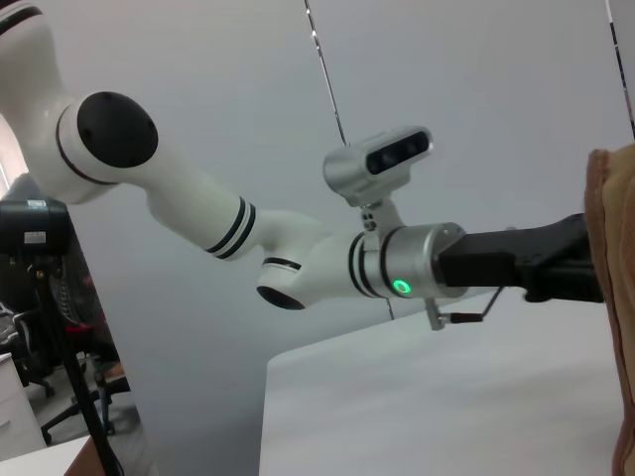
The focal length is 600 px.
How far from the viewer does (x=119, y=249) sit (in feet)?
2.763

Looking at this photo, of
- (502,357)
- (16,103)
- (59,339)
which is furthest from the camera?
(59,339)

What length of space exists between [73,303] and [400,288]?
138.7 cm

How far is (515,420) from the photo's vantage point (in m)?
0.498

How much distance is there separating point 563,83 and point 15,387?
97.38 inches

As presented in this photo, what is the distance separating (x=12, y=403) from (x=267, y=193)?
7.145ft

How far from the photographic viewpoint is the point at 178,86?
0.814 metres

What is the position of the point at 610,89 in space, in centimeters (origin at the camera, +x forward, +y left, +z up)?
(86.1, -40.7, 21.3)

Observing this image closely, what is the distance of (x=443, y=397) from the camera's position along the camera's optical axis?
0.575 metres

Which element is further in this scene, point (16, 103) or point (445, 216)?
point (445, 216)

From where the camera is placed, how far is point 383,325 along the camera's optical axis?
2.777 feet

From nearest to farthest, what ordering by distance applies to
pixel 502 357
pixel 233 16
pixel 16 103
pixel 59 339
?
pixel 16 103
pixel 502 357
pixel 233 16
pixel 59 339

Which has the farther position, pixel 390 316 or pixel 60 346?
pixel 60 346

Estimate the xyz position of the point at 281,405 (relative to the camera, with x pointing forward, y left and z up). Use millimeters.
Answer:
(666, 47, -183)

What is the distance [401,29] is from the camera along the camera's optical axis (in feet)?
2.715

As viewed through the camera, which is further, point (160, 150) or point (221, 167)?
point (221, 167)

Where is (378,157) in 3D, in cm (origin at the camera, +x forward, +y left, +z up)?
(46.2, -4.2, 6.3)

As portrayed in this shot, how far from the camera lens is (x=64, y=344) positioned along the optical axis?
1.626 meters

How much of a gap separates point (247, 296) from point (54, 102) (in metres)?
0.461

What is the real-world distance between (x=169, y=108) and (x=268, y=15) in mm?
183

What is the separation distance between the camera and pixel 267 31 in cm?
81.3

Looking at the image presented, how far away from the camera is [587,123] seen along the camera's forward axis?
2.835ft

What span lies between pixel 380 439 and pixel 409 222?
0.395m
